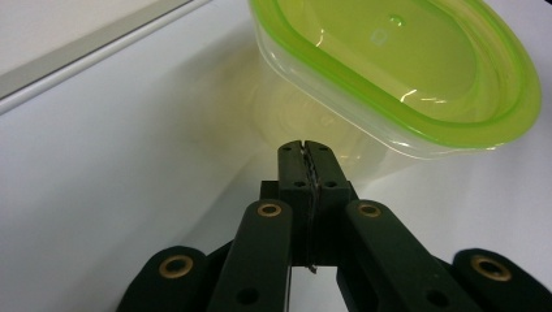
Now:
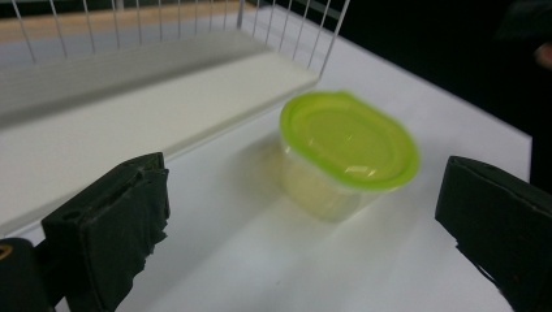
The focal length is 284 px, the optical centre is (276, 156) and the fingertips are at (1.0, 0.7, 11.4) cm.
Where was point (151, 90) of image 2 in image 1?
out of view
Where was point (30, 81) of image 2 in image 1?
out of view
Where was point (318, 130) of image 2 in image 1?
[332, 13]
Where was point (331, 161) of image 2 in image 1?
[368, 78]
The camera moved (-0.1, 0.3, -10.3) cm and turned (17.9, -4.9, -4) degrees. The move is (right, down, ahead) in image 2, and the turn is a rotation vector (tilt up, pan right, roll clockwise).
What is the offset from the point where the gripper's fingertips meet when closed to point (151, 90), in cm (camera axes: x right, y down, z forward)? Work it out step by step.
In image 1: out of view, so can't triangulate
Depth ~ 26.6 cm
Right of the camera = (x - centre x) * depth / focal length = (151 - 276) * 26.6 / 284 = -11.7 cm
Down from the camera = (y - centre y) * depth / focal length = (90 - 156) * 26.6 / 284 = -6.2 cm
From the fingertips = (right, down, depth) - fingertips = (-11.7, -6.2, 26.6) - (1.0, 0.7, 11.4) = (-12.7, -6.9, 15.2) cm
Would closing now pinch that exact spot? no
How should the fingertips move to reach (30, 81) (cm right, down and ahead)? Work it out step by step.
In image 1: out of view, so can't triangulate
Depth ~ 23.5 cm
Right of the camera ~ -20.6 cm
Down from the camera ~ -6.3 cm
From the fingertips = (right, down, depth) - fingertips = (-20.6, -6.3, 23.5) - (1.0, 0.7, 11.4) = (-21.6, -7.0, 12.1) cm
Would closing now pinch that exact spot? no
